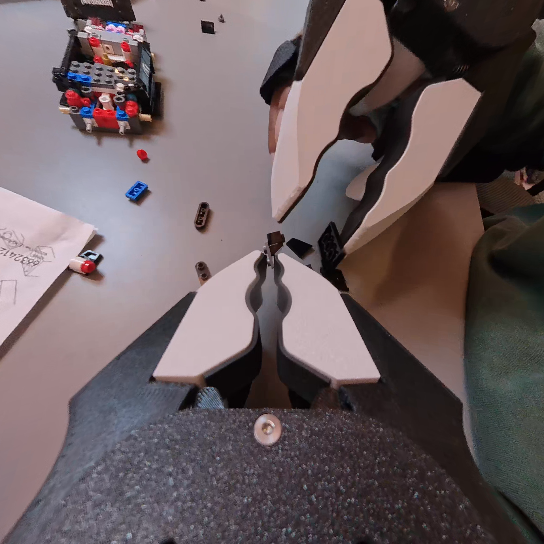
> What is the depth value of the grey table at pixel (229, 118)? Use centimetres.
Close to 23.3 cm.
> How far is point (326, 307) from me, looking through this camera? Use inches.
Roughly 3.4 in.
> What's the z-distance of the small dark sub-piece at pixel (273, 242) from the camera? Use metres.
I'd say 0.134 m.
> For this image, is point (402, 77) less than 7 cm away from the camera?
No
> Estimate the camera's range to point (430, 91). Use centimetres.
I'd say 10.0 cm.
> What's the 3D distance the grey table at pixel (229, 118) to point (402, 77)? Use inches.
Straight line: 6.7 in.
